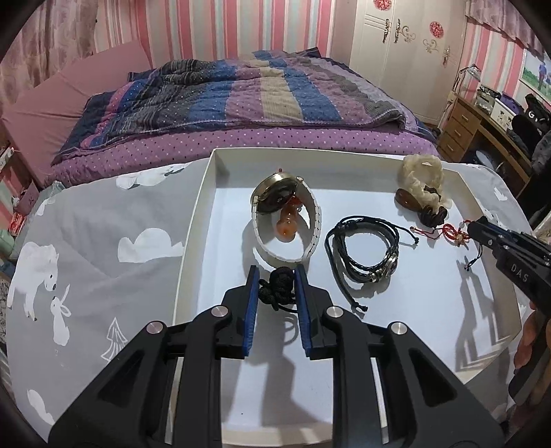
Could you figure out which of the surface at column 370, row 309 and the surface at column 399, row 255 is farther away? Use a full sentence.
Comparing the surface at column 399, row 255 and the surface at column 370, row 309, the more distant object is the surface at column 399, row 255.

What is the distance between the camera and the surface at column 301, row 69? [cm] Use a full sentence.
The range from the camera to the surface at column 301, row 69 is 131.3 centimetres.

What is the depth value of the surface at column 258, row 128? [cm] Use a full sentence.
The distance from the camera to the surface at column 258, row 128 is 79.4 centimetres.

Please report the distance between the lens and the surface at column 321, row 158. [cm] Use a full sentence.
Looking through the camera, the surface at column 321, row 158 is about 21.0 centimetres away.

